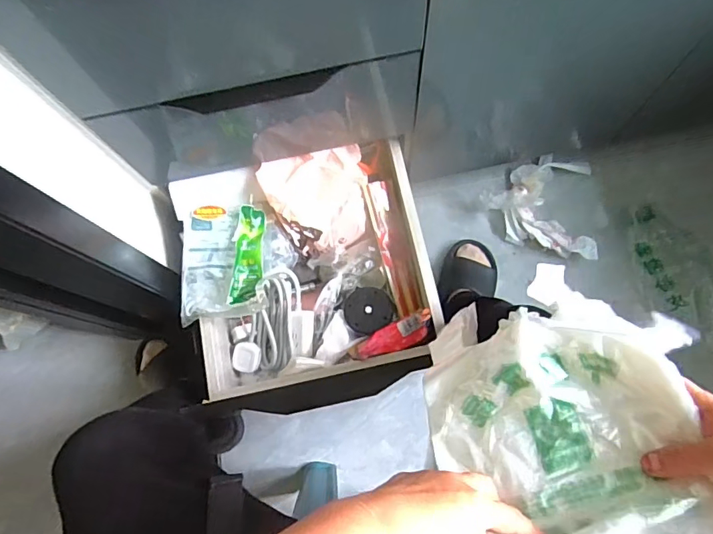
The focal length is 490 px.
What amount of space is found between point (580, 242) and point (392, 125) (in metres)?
0.483

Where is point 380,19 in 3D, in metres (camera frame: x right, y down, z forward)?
(0.047, -0.476, 0.929)

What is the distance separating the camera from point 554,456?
16.72 inches

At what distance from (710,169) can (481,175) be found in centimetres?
51.8

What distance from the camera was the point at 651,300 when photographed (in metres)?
0.994

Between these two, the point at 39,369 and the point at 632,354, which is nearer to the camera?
the point at 632,354

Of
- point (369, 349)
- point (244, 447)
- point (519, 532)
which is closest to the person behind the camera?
point (519, 532)

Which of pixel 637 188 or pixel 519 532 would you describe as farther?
pixel 637 188

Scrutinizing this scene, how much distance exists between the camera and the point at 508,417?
45.1cm

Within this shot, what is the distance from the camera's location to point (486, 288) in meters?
1.040

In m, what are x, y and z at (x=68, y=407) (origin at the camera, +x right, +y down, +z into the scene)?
(-0.591, 0.289, 1.019)

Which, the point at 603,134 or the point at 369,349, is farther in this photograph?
the point at 603,134

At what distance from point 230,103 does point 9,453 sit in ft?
2.743

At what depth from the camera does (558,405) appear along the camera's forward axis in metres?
0.437

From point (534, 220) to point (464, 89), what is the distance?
0.350 meters

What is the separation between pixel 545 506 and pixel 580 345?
0.476ft

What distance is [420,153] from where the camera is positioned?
1.119m

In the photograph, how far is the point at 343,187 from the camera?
83.7 centimetres

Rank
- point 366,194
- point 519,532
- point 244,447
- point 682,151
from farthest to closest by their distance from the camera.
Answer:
point 682,151, point 244,447, point 366,194, point 519,532

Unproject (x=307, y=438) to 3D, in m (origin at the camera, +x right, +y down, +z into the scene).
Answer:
(-0.097, 0.340, 0.963)

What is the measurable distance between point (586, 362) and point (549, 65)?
0.879 meters

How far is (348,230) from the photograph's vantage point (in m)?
0.853

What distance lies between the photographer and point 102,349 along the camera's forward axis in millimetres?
1050
